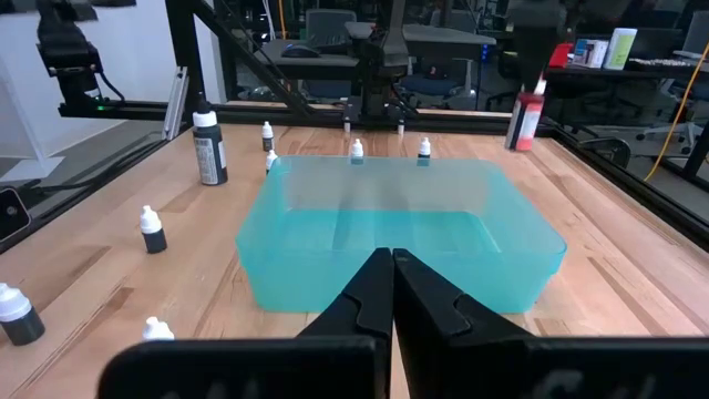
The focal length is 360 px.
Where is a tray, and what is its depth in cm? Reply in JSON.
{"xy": [404, 232], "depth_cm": 40.4}
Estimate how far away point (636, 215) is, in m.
0.456
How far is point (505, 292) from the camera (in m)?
0.285
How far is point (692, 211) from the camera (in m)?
0.433
